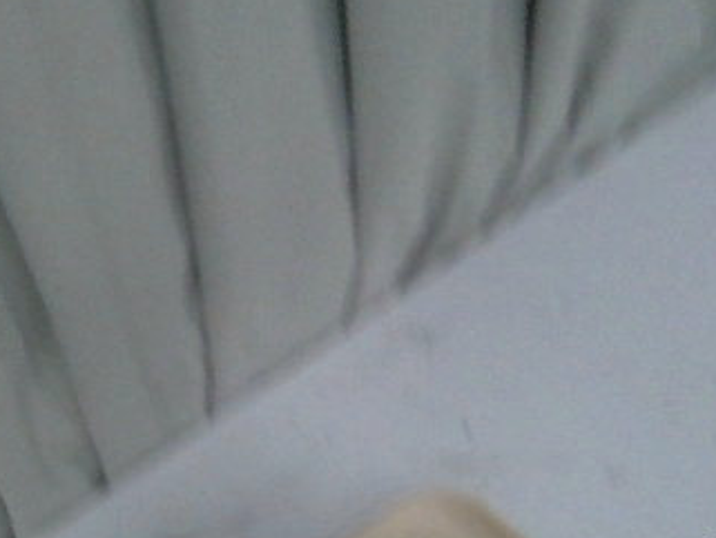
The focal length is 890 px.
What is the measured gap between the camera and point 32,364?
0.372 meters

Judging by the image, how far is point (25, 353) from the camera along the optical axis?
0.366 m

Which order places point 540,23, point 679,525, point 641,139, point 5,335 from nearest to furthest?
1. point 5,335
2. point 679,525
3. point 540,23
4. point 641,139

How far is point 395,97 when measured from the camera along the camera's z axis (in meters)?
0.425

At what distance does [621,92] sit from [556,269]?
11.2 cm

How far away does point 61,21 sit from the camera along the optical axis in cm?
29.2

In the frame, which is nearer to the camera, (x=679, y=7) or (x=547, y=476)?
(x=547, y=476)

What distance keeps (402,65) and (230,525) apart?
23.0 cm

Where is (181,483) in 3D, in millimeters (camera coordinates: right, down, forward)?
(-91, 111, 448)

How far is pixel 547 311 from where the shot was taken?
1.680 ft

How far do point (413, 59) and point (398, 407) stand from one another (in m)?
0.175

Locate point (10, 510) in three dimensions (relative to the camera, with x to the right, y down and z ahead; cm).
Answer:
(-17.3, 12.0, 41.6)

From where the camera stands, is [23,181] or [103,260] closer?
[23,181]

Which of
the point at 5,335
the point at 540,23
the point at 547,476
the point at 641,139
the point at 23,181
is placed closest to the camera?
the point at 23,181

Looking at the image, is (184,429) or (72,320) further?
(184,429)

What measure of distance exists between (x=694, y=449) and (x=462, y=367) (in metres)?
0.118

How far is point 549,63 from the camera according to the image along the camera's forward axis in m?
0.492

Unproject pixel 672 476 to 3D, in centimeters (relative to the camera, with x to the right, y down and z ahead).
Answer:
(14.2, 9.6, 42.4)

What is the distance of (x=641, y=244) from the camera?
0.544 meters

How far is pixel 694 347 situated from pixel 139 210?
293mm

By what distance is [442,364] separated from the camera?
49.0 centimetres

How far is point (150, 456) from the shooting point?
46.4cm

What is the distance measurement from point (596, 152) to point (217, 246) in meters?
0.287
